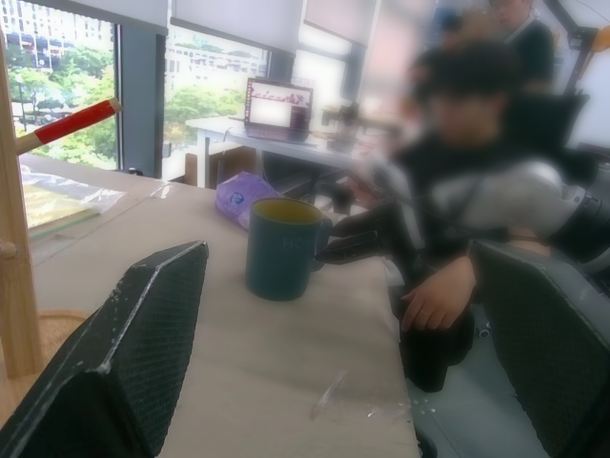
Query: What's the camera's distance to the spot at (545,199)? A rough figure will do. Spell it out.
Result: Thirty-four centimetres
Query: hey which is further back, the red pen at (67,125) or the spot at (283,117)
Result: The spot at (283,117)
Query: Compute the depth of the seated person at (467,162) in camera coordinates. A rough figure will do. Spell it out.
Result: Ninety-two centimetres
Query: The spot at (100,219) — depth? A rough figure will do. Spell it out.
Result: Fifty-one centimetres
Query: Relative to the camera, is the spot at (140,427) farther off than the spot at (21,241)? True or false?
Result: False
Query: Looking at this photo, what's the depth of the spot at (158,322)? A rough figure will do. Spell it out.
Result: Seven centimetres
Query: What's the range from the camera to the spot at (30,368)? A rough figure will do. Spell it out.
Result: Twenty-five centimetres
